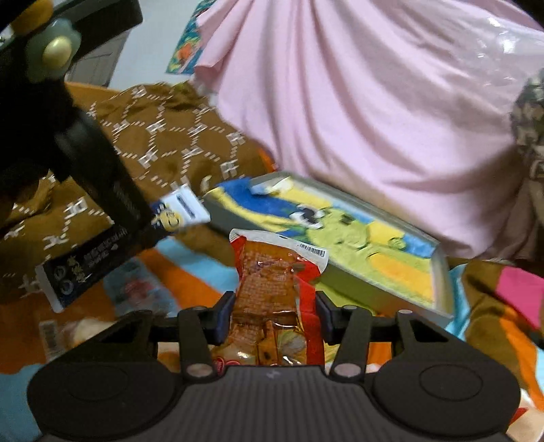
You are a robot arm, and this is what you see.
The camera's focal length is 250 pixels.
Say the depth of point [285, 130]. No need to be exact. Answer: 51 cm
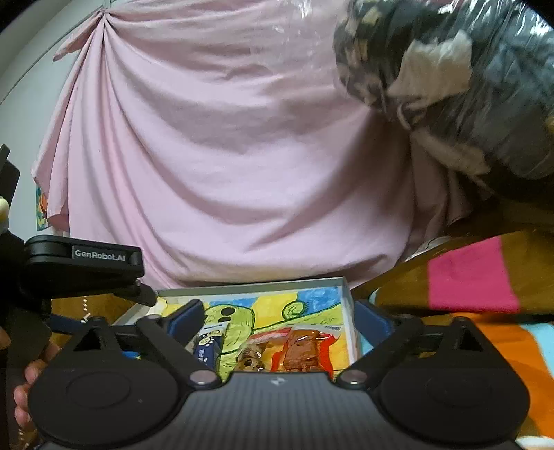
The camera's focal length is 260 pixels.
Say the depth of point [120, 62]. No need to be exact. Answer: 46 cm
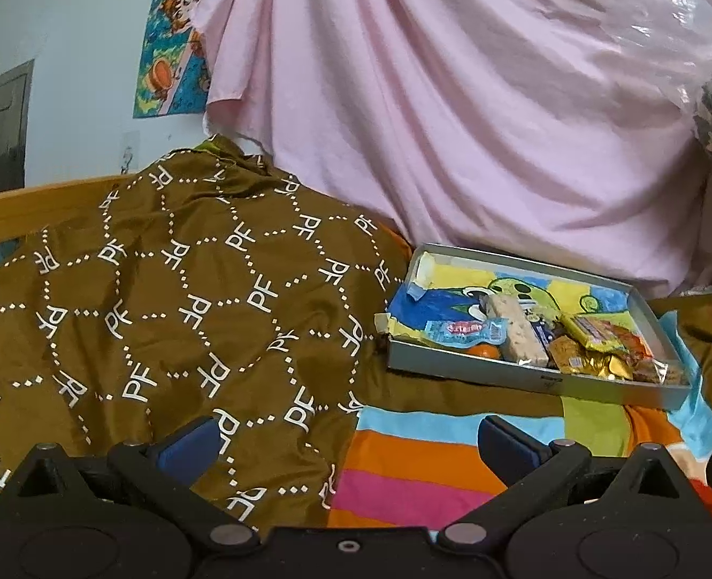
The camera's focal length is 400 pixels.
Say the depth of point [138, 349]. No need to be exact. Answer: 30 cm
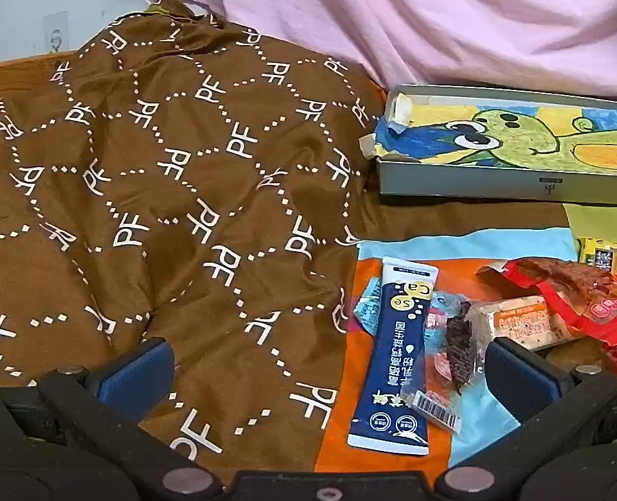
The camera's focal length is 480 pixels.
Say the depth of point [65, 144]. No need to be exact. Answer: 37 cm
